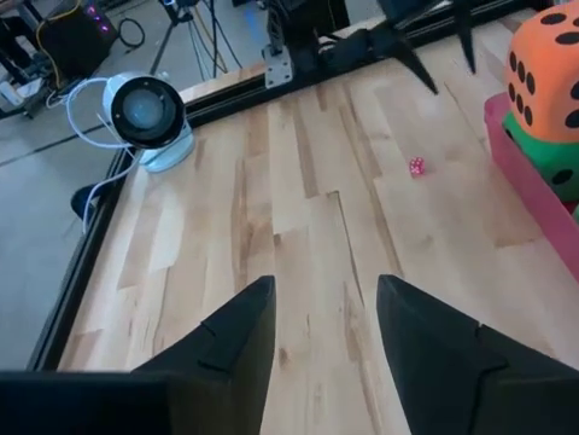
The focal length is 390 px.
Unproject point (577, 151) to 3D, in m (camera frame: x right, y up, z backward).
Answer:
(0.237, 0.054, -0.317)

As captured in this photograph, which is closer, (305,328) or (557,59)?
(557,59)

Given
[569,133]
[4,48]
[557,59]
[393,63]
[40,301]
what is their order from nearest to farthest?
[557,59] → [569,133] → [393,63] → [40,301] → [4,48]

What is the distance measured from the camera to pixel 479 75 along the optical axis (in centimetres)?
54.0

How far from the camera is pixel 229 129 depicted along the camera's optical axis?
67.5cm

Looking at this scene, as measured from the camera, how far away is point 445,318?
0.077 metres

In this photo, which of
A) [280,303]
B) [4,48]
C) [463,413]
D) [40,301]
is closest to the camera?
[463,413]

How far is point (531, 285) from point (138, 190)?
566 millimetres

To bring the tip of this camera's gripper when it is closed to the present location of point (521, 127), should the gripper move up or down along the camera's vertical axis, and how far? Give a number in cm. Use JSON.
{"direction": "up", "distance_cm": 9.5}

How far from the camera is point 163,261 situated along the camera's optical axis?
50.9cm

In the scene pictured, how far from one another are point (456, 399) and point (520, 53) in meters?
0.305

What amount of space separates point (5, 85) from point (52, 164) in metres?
1.406

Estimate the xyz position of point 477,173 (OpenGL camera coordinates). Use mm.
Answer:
(207, 49, -428)

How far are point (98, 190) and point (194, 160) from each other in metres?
0.162

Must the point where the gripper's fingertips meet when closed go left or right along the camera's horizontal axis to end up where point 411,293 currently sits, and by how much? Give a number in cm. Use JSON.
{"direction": "right", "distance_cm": 1.8}

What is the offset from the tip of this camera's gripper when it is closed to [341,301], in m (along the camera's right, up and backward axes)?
(0.040, -0.061, -0.269)

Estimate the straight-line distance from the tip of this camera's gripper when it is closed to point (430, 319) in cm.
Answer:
3.7

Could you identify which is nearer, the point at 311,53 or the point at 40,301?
the point at 311,53

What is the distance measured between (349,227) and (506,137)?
0.178 m

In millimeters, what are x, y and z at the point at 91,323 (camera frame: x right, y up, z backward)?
(-244, -130, -478)

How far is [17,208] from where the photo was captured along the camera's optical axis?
9.178 feet

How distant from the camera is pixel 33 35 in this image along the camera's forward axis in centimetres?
388.5

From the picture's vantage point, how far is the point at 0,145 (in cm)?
376.2

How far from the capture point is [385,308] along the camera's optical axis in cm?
9.8

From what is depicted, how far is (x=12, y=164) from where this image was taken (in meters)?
3.345

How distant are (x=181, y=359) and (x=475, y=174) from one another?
0.433 metres

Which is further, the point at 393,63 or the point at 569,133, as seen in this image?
the point at 393,63
